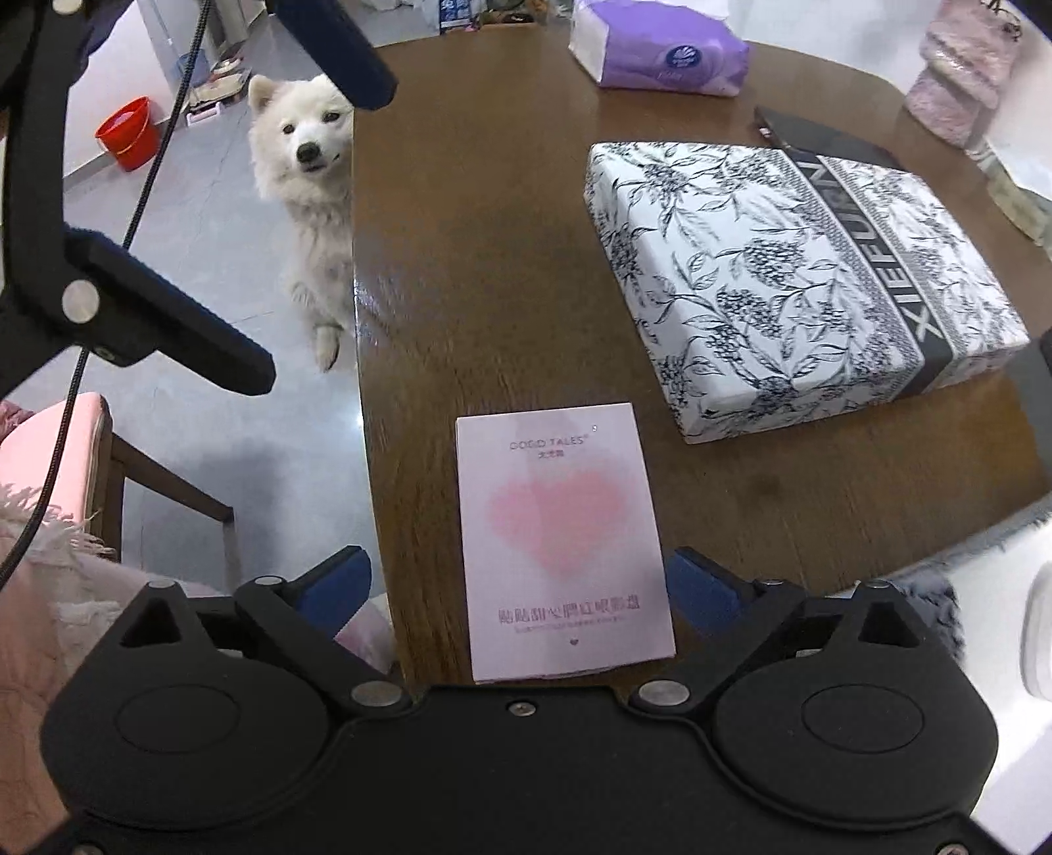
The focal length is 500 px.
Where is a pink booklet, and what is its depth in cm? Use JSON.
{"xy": [564, 574], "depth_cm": 15.2}
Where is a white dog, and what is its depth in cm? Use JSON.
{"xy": [301, 131], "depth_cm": 50.0}
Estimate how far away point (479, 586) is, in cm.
15.1
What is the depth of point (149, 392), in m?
1.05
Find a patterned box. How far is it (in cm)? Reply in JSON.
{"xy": [790, 286], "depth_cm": 18.5}
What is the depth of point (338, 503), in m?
0.94
